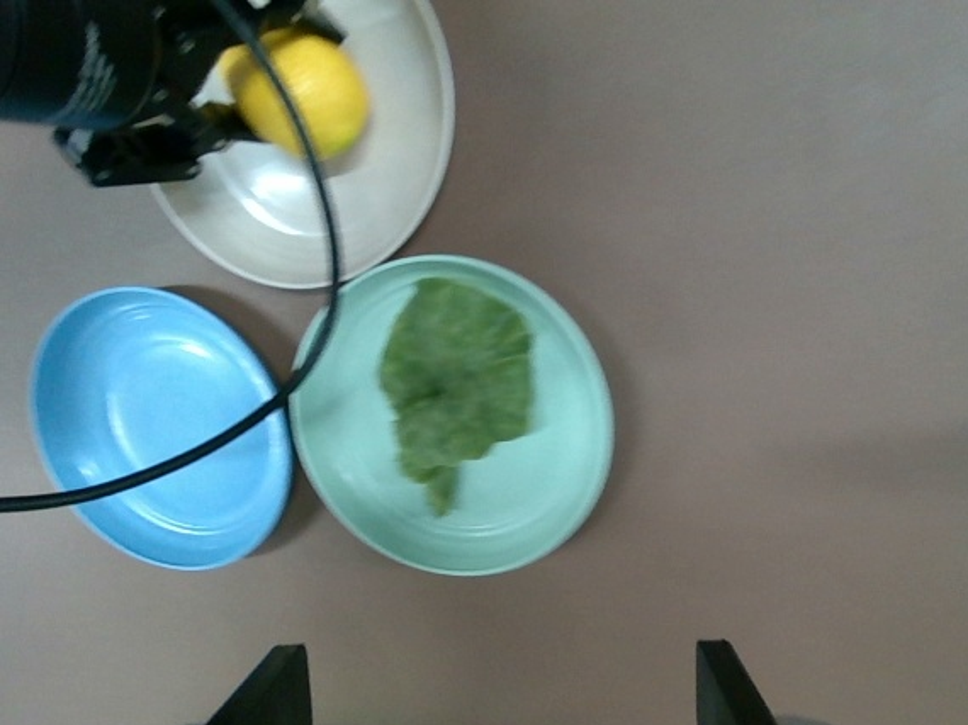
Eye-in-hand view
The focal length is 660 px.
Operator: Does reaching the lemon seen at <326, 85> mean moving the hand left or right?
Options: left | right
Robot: left
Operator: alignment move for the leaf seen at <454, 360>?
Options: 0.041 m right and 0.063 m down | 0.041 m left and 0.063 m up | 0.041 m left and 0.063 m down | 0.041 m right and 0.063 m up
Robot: 0.041 m left and 0.063 m up
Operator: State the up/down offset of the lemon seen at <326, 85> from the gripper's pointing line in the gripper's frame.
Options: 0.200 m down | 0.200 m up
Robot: 0.200 m up
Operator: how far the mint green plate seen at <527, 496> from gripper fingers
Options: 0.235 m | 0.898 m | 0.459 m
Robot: 0.235 m
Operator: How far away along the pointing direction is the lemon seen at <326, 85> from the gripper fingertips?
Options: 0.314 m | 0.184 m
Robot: 0.184 m
